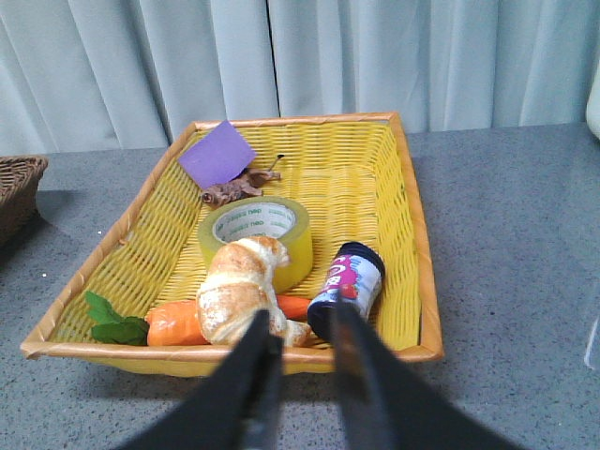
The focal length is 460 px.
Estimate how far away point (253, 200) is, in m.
0.495
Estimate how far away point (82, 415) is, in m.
0.351
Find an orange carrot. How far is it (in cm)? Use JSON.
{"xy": [173, 321], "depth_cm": 35.4}
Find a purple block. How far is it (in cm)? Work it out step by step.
Pixel: (216, 159)
Edges: (193, 179), (242, 137)
Apparent size = √((242 − 193)² + (179 − 137)²) = 65 px
True size ≈ 8.0 cm
Distance from the camera = focal length × true size / apparent size = 460 × 8.0 / 65 = 56.6 cm
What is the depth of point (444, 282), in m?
0.439
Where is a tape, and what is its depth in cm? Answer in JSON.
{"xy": [272, 216], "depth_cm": 48.9}
